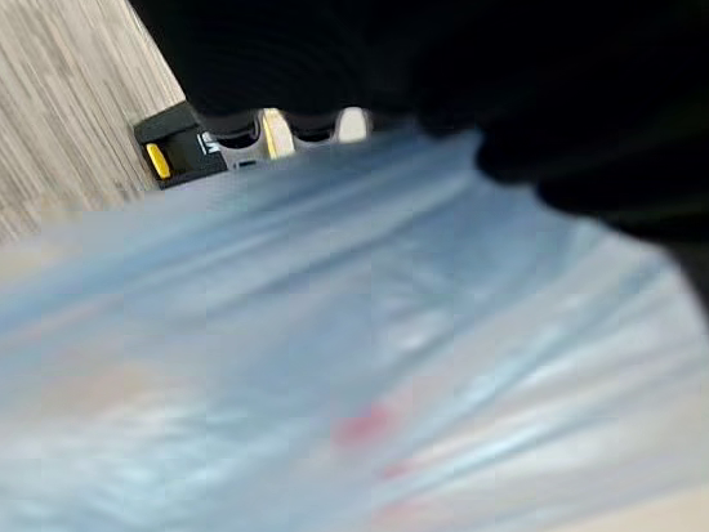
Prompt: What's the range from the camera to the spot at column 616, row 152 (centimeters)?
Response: It's roughly 7.6 cm from the lens.

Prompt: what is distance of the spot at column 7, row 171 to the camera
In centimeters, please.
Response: The camera is 91.0 cm from the spot at column 7, row 171.

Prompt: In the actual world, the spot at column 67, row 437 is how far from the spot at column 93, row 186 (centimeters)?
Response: About 112.6 cm.

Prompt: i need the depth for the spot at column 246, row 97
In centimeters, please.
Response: Estimated at 8.7 cm.

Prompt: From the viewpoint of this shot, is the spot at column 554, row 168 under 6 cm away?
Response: No.

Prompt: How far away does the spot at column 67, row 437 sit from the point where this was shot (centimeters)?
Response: 19.3 cm from the camera.

